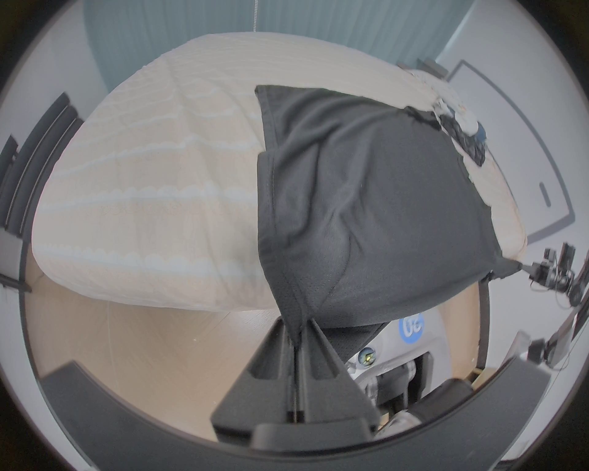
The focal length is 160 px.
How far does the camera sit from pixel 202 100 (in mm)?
202

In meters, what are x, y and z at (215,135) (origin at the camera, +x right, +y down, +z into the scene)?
(-0.106, -0.136, 0.179)

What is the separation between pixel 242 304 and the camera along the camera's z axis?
0.163 metres

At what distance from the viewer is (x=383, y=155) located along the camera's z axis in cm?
21.6

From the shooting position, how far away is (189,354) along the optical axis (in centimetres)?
42.3

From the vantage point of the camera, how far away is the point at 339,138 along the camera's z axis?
0.206 metres

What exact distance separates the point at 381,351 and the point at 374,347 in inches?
1.01

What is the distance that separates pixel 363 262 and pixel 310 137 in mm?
171

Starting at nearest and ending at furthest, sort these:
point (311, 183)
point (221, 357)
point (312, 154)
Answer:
point (311, 183) → point (312, 154) → point (221, 357)

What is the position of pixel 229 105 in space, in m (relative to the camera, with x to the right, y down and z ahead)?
(-0.103, -0.208, 0.200)

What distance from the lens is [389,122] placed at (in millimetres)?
262

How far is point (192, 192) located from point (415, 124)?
1.703ft

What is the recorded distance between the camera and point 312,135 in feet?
0.639

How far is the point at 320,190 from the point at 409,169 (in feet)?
0.605

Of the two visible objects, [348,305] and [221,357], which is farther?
[221,357]

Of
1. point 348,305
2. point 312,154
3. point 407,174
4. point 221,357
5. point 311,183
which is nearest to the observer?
point 348,305

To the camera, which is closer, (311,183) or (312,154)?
(311,183)

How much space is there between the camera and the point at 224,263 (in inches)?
5.41

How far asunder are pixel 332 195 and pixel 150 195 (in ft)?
0.674

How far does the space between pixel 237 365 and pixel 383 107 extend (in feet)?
2.912

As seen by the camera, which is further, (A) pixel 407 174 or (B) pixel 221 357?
(B) pixel 221 357

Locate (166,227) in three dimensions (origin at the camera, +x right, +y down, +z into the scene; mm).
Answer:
(-128, -8, 134)

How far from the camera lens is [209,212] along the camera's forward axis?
0.146 meters
